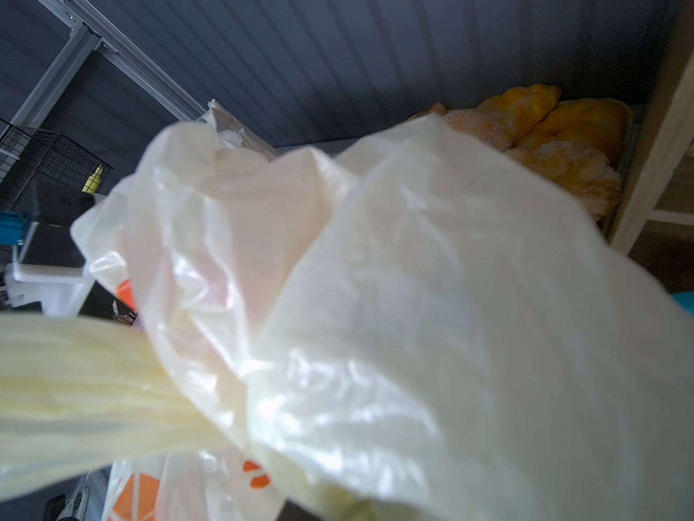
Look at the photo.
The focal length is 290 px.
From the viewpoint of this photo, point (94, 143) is fifty-nine centimetres away.
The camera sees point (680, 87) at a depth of eleven centimetres.
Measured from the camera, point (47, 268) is thirteen centimetres away.
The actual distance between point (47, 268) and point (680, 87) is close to twenty-seven centimetres.
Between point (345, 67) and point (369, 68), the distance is four centimetres.
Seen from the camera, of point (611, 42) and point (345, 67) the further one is point (345, 67).
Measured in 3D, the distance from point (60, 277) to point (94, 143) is sixty-five centimetres.
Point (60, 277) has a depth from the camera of thirteen centimetres.
